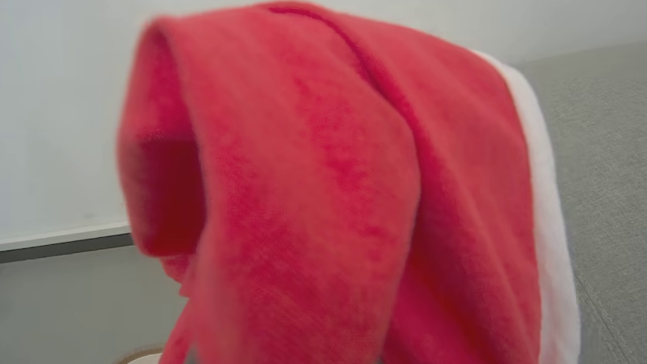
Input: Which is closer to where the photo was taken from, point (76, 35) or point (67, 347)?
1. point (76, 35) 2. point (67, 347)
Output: 1. point (76, 35)
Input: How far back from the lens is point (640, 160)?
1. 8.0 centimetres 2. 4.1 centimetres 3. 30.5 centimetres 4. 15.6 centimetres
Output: 3. 30.5 centimetres
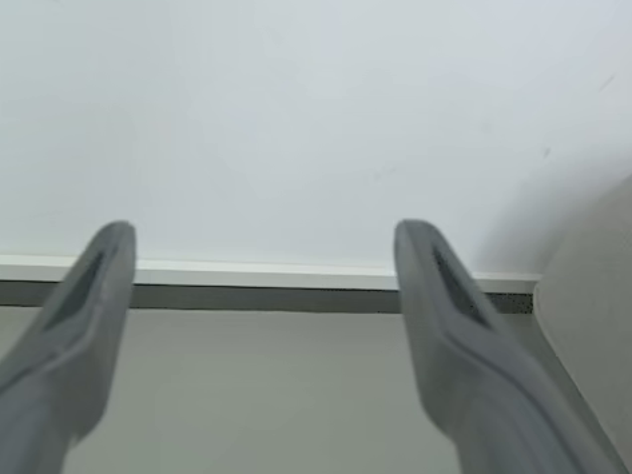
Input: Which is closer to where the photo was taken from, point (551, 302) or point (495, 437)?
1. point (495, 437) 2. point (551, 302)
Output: 1. point (495, 437)
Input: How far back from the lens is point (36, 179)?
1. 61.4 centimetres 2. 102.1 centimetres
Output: 1. 61.4 centimetres
